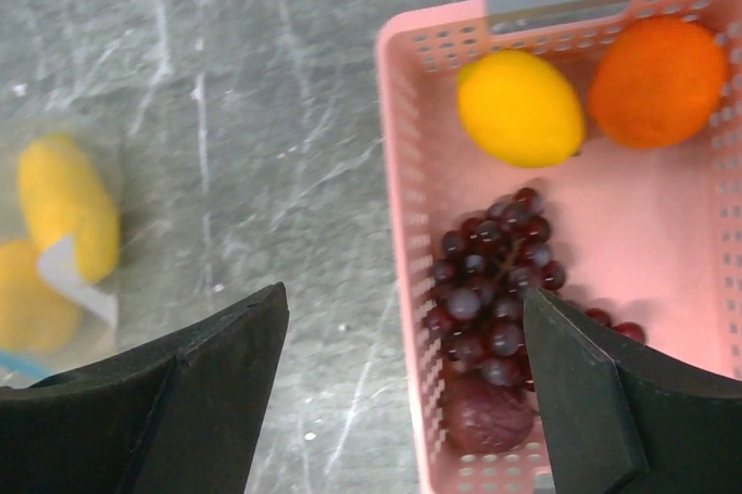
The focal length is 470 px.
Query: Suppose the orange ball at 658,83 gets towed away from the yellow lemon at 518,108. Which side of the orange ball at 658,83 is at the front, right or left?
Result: right
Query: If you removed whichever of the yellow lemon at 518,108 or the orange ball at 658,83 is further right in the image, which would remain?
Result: the yellow lemon
